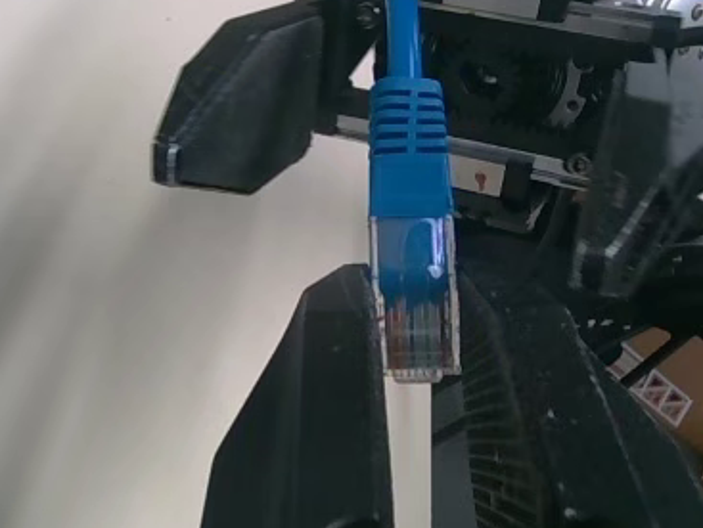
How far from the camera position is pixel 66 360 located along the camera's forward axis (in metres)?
0.221

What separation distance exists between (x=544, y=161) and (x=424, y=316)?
7.1cm

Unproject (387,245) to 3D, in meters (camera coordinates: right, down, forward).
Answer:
(0.005, -0.002, 0.099)

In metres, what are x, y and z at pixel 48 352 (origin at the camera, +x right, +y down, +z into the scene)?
(-0.087, 0.026, 0.219)

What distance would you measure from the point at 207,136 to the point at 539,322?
0.188 feet

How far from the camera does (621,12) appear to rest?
150 mm

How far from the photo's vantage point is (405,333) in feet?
0.328

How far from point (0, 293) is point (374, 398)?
184 mm

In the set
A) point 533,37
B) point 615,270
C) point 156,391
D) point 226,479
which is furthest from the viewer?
point 156,391

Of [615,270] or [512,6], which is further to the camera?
[512,6]

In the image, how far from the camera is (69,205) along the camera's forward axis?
0.258 metres

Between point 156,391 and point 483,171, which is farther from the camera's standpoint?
point 156,391

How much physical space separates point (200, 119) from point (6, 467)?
0.129m

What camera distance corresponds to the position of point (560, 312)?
79 millimetres

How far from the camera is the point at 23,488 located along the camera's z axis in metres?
0.193

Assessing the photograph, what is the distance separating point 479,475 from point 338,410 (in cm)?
2.2

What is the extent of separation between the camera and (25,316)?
0.221 metres

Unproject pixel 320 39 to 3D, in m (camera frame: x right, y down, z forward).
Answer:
(-0.006, -0.045, 0.148)

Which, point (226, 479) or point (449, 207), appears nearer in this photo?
point (226, 479)

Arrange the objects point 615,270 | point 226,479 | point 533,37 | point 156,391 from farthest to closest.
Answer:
point 156,391 > point 533,37 > point 615,270 > point 226,479

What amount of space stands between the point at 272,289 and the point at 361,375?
23.2 cm

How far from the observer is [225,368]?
0.260 meters

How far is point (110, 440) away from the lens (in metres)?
0.216
